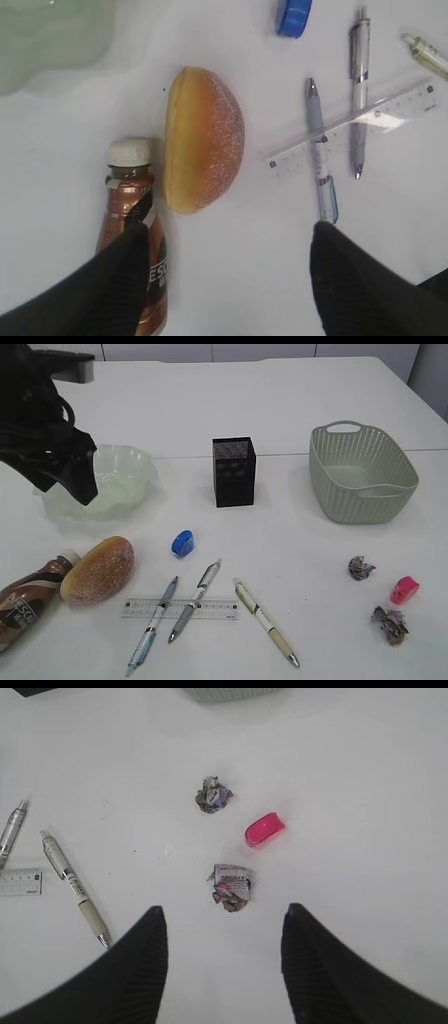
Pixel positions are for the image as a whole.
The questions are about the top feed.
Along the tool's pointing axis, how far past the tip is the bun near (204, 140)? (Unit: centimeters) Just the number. 13.0
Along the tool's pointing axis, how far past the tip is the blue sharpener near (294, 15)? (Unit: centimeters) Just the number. 18.1
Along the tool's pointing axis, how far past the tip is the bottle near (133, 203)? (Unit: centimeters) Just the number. 13.2
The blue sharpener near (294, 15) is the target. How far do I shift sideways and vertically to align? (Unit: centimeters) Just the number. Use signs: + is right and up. (4.9, 7.9)
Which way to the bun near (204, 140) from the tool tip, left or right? left
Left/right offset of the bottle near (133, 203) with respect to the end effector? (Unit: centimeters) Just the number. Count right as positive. -7.3
